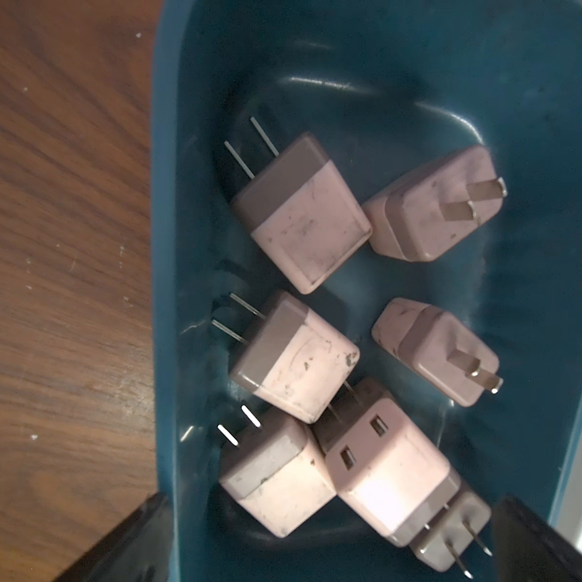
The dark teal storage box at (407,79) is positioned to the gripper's right.
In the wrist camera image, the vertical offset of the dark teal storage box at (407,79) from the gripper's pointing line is 10.4 centimeters up.
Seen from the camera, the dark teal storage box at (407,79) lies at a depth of 14.1 centimeters.
